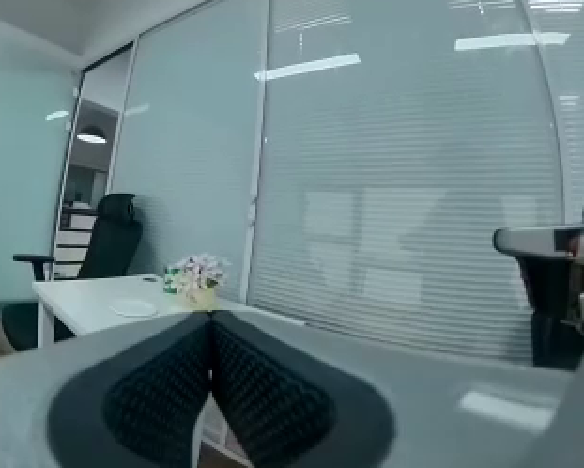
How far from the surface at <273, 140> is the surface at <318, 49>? 44.7 cm
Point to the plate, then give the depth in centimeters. <138, 307>, 86.2 cm
